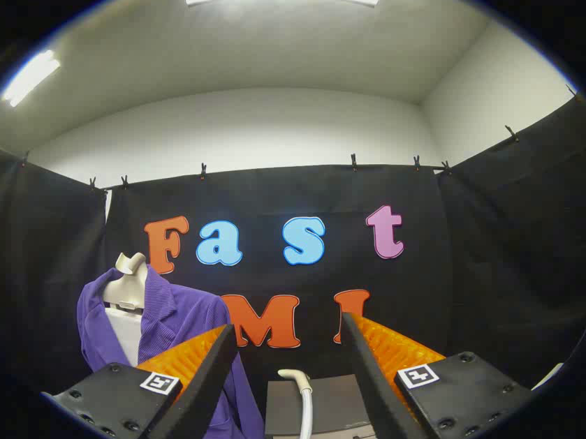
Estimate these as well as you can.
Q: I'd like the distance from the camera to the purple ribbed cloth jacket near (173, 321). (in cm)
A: Close to 35.1 centimeters.
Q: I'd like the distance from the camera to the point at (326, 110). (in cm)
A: Close to 174.0 centimeters.
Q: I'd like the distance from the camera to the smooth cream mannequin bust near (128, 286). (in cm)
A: Close to 38.4 centimeters.
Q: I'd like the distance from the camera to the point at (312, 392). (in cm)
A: Close to 49.8 centimeters.
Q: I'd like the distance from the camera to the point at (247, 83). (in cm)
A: Close to 177.2 centimeters.
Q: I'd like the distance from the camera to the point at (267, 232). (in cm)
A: Close to 105.1 centimeters.
